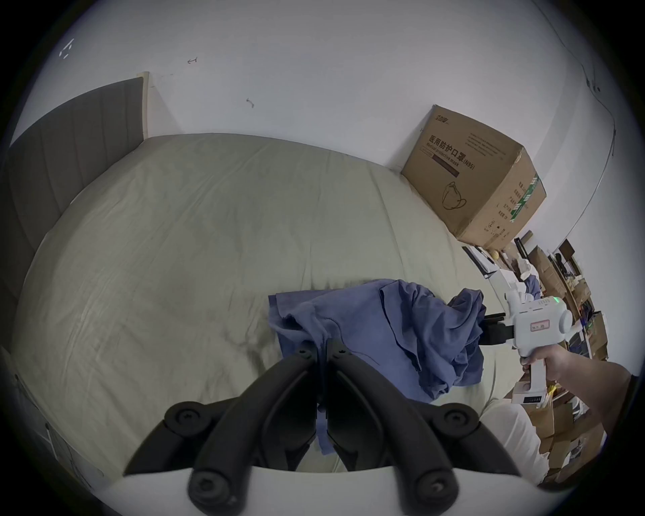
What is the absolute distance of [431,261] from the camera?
18.76 inches

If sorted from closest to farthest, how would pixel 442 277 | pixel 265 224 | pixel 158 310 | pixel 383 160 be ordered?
pixel 158 310, pixel 265 224, pixel 442 277, pixel 383 160

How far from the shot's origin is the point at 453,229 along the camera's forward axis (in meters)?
0.695

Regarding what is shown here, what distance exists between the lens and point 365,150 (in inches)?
36.80

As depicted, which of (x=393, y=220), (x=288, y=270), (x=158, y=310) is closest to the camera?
(x=158, y=310)

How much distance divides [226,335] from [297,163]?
0.609 metres

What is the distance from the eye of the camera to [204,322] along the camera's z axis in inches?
8.58

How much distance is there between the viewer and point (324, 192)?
21.02 inches

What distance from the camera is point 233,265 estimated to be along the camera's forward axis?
0.958 feet

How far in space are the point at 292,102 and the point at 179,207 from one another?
73.3cm

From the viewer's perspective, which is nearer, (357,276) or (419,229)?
(357,276)

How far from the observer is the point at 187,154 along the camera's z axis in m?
0.503

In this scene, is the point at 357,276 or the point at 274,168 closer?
the point at 357,276

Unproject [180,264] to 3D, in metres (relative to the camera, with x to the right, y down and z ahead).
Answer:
(-0.234, 0.010, 0.257)

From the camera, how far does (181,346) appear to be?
185mm

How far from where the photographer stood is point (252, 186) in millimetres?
458

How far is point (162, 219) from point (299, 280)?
31.9 centimetres

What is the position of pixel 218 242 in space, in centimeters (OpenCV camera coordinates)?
(-18.9, -3.0, 31.1)

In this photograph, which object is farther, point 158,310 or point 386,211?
point 386,211

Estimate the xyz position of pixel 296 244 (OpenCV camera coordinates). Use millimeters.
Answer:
(-51, -29, 366)

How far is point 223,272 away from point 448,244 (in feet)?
2.290

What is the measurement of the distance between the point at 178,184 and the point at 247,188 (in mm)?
197

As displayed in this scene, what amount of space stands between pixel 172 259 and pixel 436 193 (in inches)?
40.16
